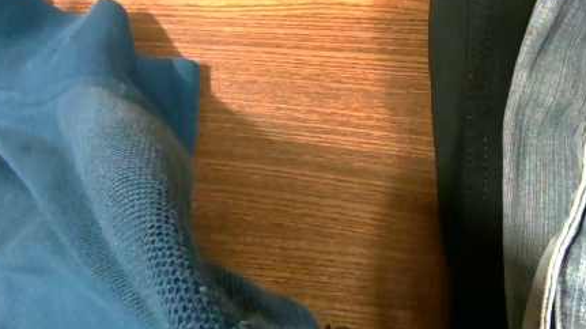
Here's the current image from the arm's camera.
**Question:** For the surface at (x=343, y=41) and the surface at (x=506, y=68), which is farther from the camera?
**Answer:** the surface at (x=343, y=41)

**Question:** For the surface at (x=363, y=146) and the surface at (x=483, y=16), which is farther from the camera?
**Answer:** the surface at (x=363, y=146)

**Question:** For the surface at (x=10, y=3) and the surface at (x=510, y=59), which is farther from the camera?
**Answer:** the surface at (x=10, y=3)

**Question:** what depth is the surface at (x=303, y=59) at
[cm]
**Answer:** about 23.8 cm

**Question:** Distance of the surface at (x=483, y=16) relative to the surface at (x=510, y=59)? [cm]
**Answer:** about 2.3 cm

